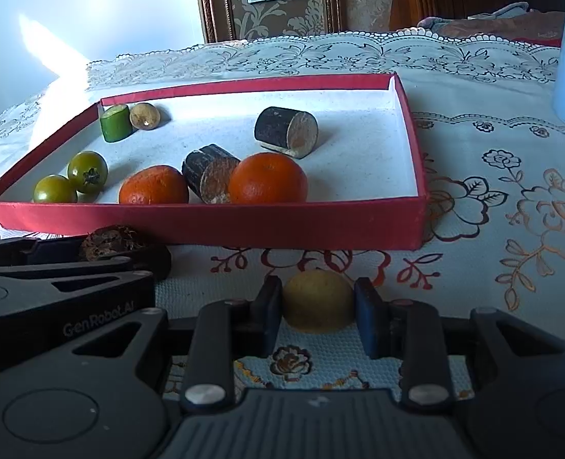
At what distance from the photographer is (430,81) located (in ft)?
1.217

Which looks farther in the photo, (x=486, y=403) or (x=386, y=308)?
(x=386, y=308)

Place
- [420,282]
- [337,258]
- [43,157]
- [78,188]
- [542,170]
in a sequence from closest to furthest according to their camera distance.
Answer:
[420,282] → [337,258] → [542,170] → [78,188] → [43,157]

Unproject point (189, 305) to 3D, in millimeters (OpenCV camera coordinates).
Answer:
(-46, 38, 182)

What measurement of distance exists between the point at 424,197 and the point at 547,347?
0.364ft

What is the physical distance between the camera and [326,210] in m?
0.177

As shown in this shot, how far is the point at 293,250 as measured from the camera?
20.2 centimetres

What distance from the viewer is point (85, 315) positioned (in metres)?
0.101

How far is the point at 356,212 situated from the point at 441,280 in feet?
0.172

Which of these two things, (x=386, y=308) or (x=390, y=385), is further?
(x=390, y=385)

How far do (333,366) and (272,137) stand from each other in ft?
0.544

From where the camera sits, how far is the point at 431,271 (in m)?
0.175

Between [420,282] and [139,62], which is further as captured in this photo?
[139,62]

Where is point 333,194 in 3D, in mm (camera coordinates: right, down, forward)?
(31, -21, 232)

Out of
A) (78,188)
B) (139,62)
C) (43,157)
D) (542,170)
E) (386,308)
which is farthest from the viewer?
(139,62)

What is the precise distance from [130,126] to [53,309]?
30.2cm

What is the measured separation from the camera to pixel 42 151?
0.992 ft

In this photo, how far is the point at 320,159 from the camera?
0.265 meters

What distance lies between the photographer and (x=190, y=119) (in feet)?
1.171

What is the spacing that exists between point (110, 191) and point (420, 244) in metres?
0.226

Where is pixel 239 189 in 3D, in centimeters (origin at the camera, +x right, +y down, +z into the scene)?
(-2.3, -2.1, 20.1)

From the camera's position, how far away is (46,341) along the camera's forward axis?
0.287ft

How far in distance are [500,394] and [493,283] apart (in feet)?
0.413
